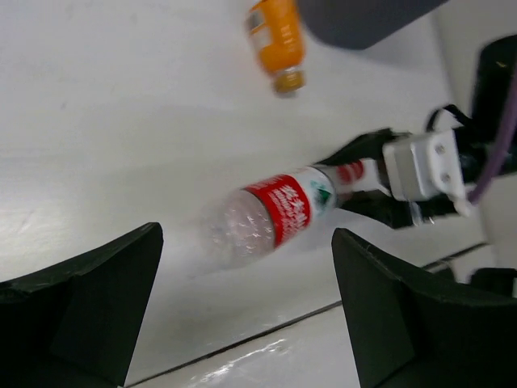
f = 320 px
Only counting the approach direction, the orange plastic bottle at 273,22 is forward of the fingertip plane by 35.0 centimetres.
Relative to my fingers, the orange plastic bottle at 273,22 is on my right.
